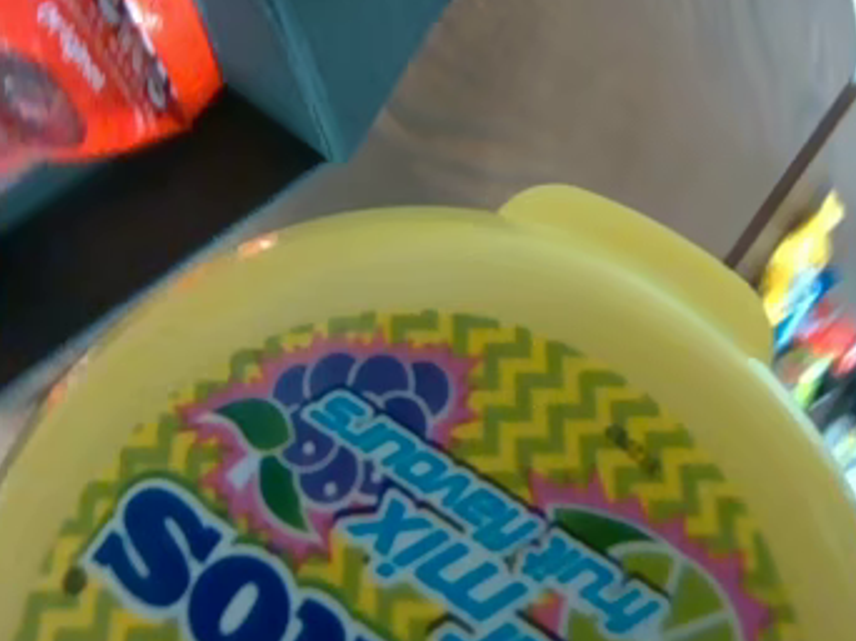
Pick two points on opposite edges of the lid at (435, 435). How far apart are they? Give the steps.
True size ≈ 6.5 cm
Opposite edges: (27, 437), (813, 434)
Apparent size = √((813 - 27)² + (437 - 434)²) = 786 px
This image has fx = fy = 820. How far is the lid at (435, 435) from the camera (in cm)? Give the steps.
Depth = focal length · true size / apparent size = 820 · 6.5 / 786 = 6.8 cm
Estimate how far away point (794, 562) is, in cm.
6.0
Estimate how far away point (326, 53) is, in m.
0.271
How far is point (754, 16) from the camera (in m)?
0.609
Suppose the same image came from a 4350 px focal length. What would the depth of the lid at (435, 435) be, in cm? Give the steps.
Depth = focal length · true size / apparent size = 4350 · 6.5 / 786 = 36.0 cm
